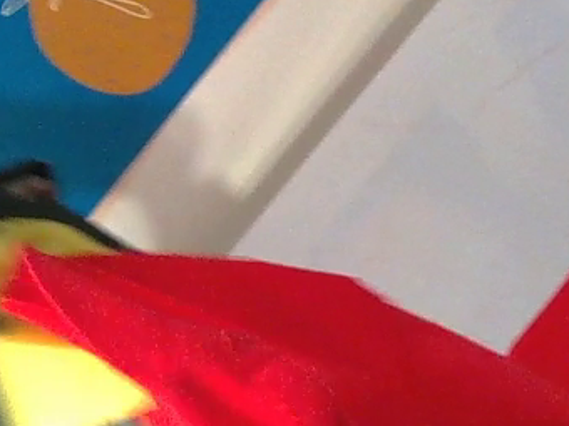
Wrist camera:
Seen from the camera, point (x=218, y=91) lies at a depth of 73.9 cm.
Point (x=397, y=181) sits 60.3 cm from the camera.
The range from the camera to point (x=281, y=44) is 74.8 cm.
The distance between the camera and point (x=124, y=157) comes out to 72.3 cm.
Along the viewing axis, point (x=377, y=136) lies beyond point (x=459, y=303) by 19.9 cm.
